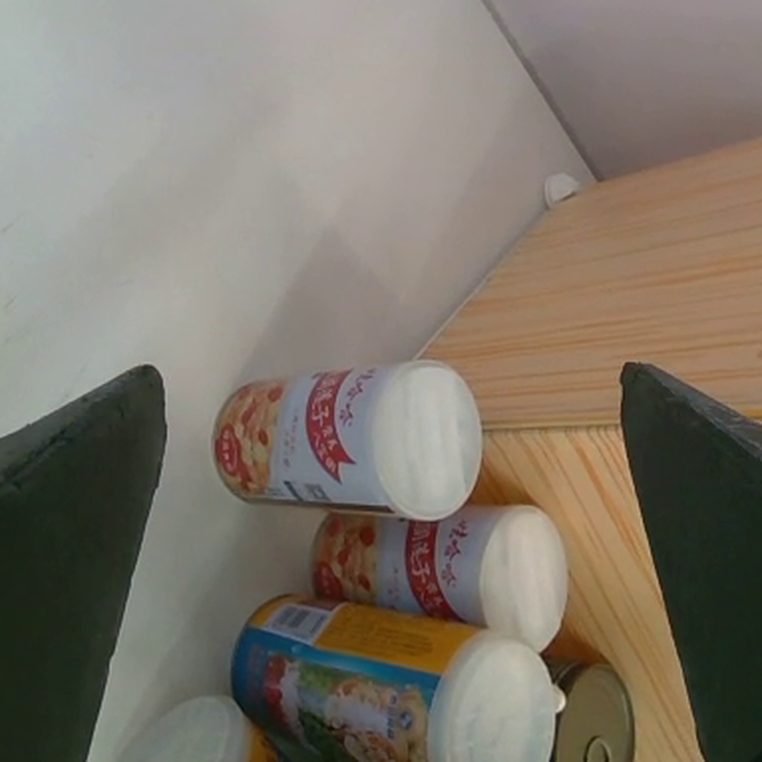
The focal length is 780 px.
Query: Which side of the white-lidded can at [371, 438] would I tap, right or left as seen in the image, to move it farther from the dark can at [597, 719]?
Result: right
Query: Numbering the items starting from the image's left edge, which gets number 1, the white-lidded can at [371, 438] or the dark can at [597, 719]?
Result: the white-lidded can
